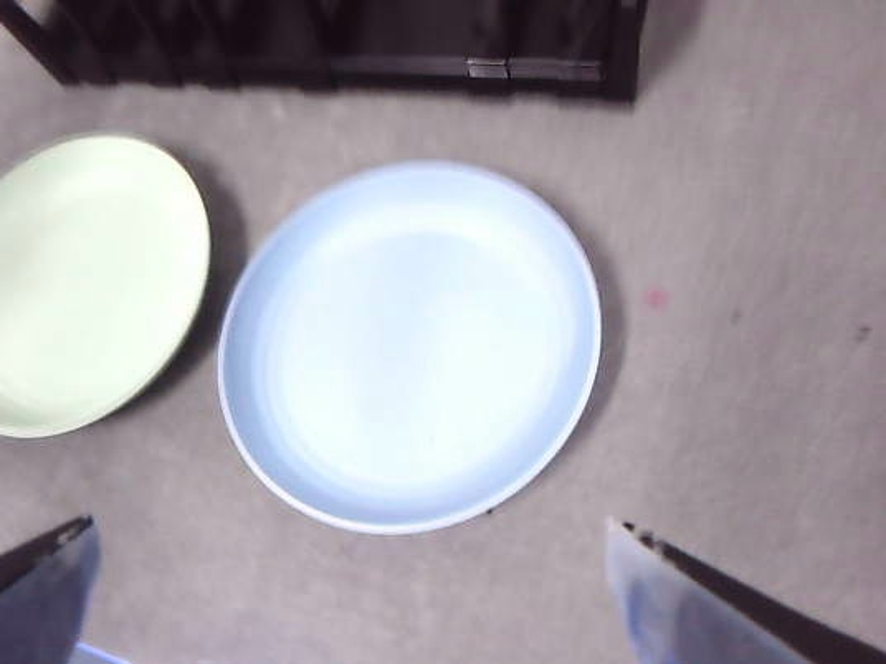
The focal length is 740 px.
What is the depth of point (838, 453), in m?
0.33
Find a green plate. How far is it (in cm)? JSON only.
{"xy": [70, 281], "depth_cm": 48.4}
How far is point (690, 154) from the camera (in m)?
0.39
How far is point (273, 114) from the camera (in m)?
0.48
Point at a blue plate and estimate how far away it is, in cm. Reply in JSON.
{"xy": [412, 342], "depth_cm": 40.0}
